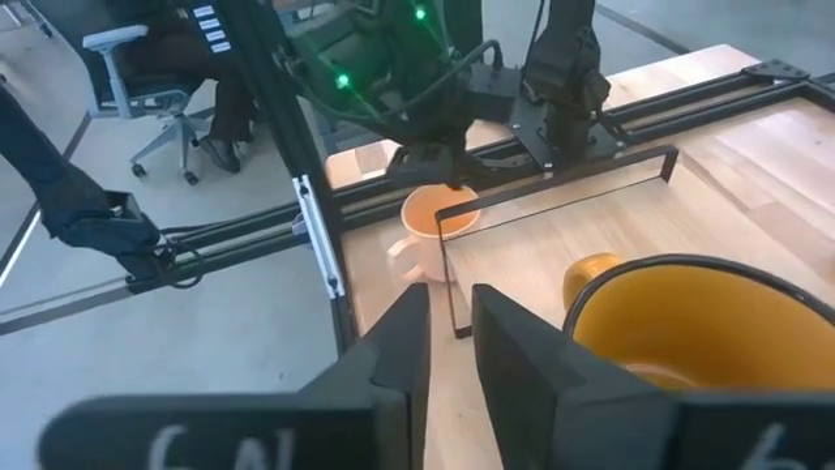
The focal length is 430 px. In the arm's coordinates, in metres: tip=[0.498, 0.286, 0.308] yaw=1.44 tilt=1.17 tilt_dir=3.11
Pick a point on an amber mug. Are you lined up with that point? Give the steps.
Amber mug: at (699, 321)
Going straight down, the gripper lands: below the picture
Offset right in the picture ≈ 0.110 m
Offset up in the picture ≈ 0.057 m
Picture right, in the arm's axes = (cos(yaw), sin(yaw)) = (cos(1.44), sin(1.44)) = (0.130, 0.991)
Picture up, in the arm's axes = (-sin(yaw), cos(yaw)) = (-0.991, 0.130)
Move = offset right · picture right + offset up · picture up = 0.110 · (0.130, 0.991) + 0.057 · (-0.991, 0.130) = (-0.042, 0.116) m
New position = tip + move = (0.498, 0.286) + (-0.042, 0.116) = (0.456, 0.402) m
Length of the move = √((-0.042)² + 0.116²) = 0.123 m
Lined up (within 0.02 m)? 0.123 ≥ 0.02, so no
